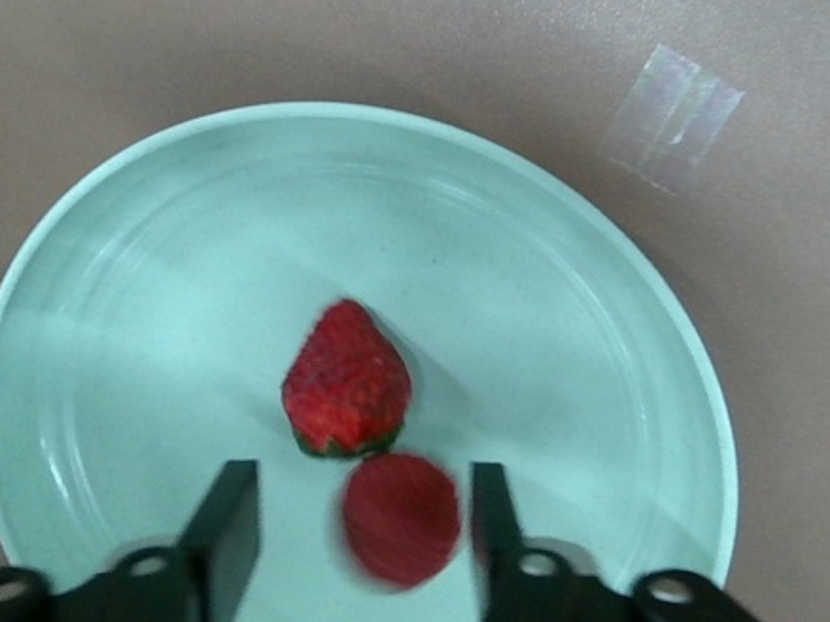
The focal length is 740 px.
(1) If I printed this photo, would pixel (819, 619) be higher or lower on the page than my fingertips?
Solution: lower
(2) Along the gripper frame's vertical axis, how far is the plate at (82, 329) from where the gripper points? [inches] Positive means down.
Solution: -1.2
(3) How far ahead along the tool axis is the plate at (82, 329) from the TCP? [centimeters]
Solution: 3.9
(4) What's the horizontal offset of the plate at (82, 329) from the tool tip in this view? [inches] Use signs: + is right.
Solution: -3.1
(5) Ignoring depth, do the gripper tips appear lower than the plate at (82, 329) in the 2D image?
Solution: yes
